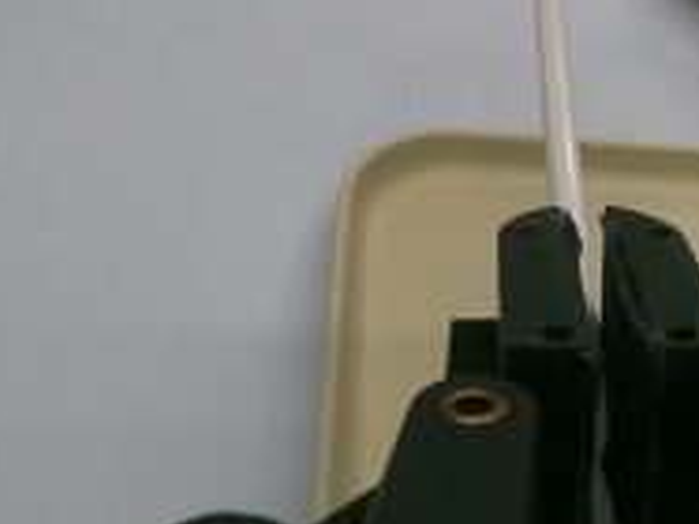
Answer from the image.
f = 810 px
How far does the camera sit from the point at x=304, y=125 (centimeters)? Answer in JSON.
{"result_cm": 27.1}
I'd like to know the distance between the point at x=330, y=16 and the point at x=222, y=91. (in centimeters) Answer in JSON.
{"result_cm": 6.8}
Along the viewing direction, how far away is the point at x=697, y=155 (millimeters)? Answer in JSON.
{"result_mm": 245}
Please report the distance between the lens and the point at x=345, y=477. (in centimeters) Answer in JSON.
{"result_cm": 16.9}
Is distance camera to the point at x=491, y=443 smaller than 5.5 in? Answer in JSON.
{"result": true}
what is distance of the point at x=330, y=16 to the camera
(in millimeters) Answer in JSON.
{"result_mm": 326}
